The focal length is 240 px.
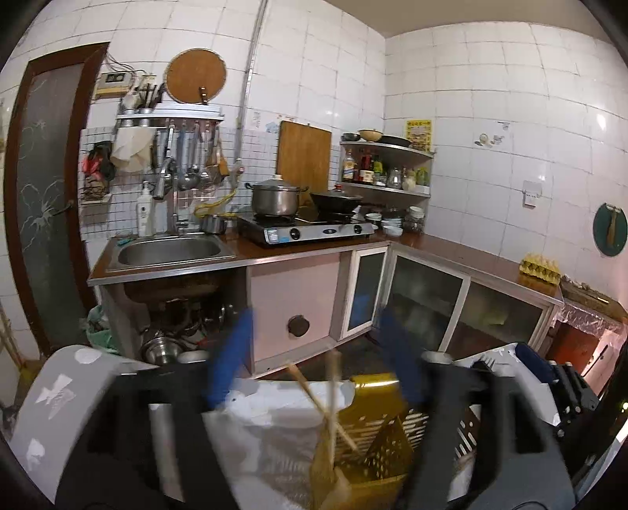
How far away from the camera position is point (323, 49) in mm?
1397

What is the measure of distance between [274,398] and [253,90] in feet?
5.06

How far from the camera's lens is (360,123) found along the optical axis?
1822 millimetres

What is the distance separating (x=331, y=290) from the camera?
4.410 ft

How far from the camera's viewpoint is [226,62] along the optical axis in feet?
3.47

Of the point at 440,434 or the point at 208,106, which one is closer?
the point at 440,434

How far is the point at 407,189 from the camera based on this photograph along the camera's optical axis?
5.536 feet

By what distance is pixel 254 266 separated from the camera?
3.160ft

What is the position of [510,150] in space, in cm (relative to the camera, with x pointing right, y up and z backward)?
(136.3, 69.0, -116.8)

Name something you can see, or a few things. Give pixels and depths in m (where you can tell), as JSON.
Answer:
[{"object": "sink", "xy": [169, 251], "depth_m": 0.895}, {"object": "yellow slotted utensil holder", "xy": [377, 443], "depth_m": 0.189}, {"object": "egg tray", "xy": [540, 267]}, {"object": "gas stove", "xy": [306, 232], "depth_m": 1.130}]

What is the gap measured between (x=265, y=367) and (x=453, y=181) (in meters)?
1.78

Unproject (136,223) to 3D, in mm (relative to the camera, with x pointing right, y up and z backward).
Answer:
(-957, 141, -1049)

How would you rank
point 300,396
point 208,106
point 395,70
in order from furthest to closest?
point 395,70, point 208,106, point 300,396

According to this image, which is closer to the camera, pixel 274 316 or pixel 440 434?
pixel 440 434

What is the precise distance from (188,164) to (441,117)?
6.073ft

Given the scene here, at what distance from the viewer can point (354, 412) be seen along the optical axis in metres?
0.17

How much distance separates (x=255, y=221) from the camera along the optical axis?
1.15m

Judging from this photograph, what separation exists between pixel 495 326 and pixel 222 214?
165.7 cm
